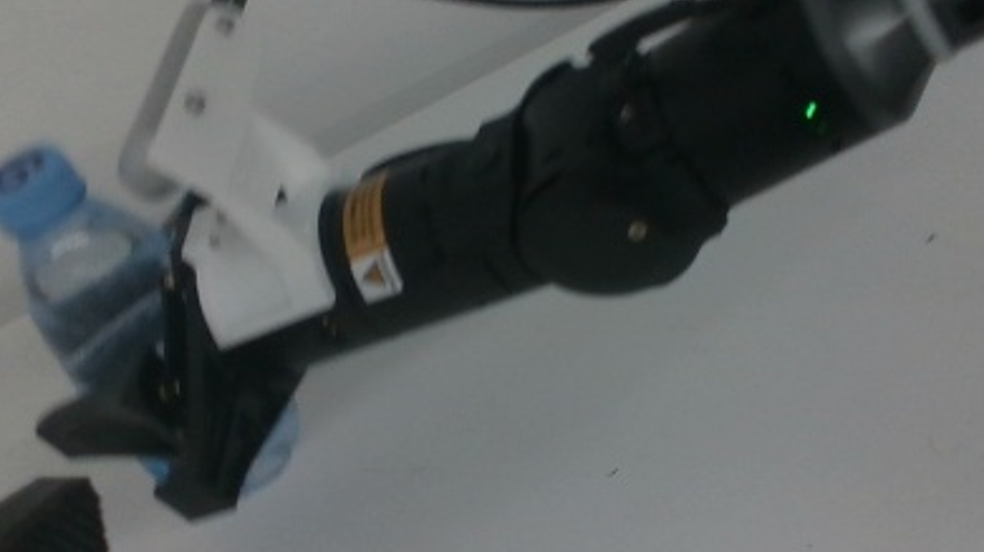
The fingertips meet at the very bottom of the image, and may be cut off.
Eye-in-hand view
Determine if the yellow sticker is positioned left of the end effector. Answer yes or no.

Yes

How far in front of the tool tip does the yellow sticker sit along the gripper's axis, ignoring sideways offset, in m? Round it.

0.26

